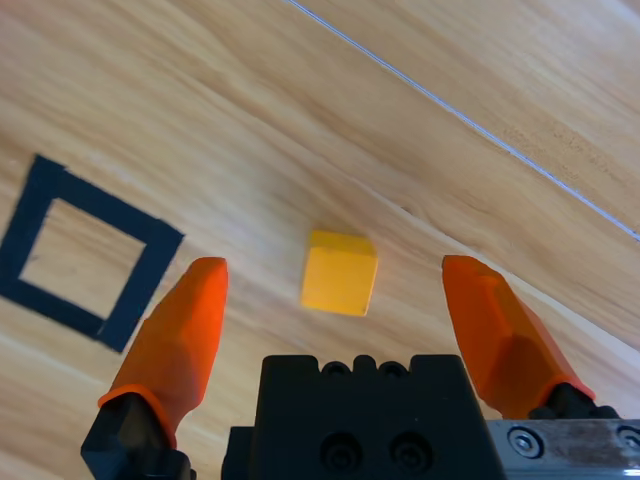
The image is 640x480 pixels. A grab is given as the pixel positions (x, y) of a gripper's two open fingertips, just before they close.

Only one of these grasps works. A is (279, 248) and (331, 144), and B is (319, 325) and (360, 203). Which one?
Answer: B

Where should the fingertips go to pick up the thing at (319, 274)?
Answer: [[288, 256], [382, 274]]

